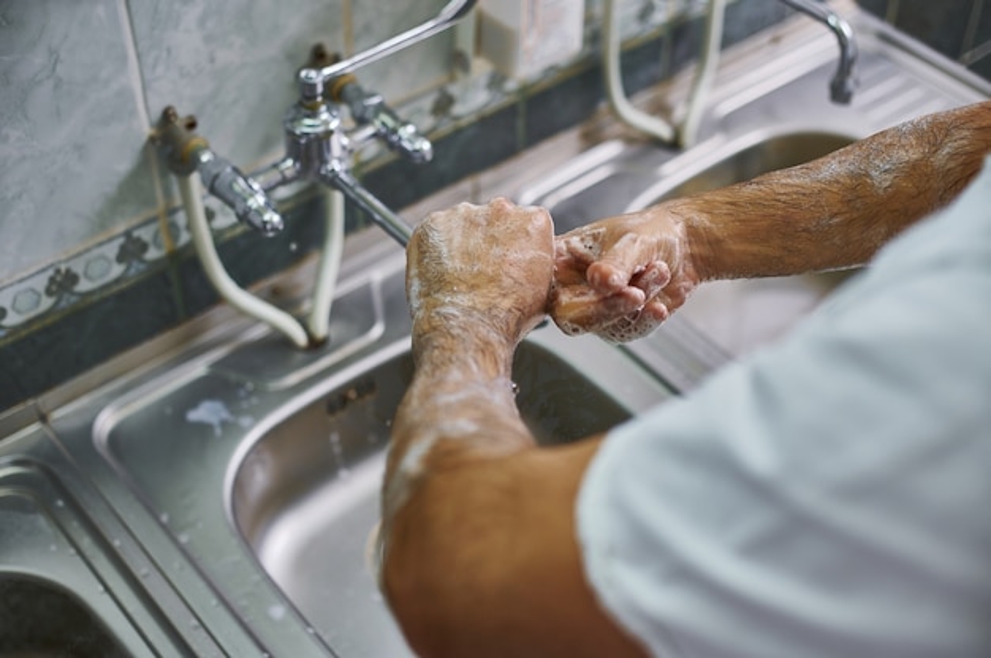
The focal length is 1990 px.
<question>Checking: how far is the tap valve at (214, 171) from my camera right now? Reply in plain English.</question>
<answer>The z-distance from the camera to the tap valve at (214, 171) is 148 centimetres.</answer>
